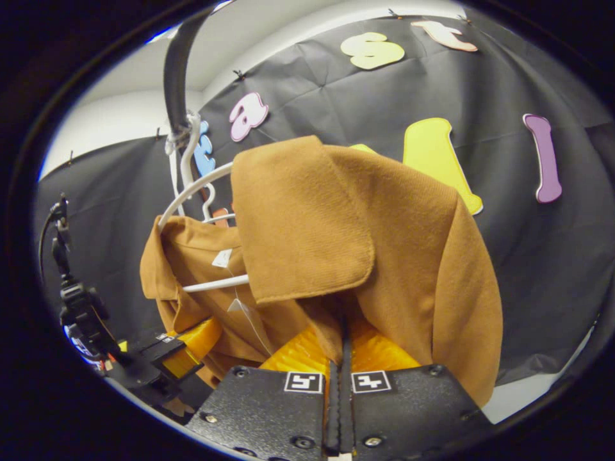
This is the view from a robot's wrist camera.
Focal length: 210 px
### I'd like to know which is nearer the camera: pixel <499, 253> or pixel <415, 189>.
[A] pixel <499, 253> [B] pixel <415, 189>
B

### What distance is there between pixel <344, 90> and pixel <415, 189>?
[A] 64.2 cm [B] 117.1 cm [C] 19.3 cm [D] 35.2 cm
A

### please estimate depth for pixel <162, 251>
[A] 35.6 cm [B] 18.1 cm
B

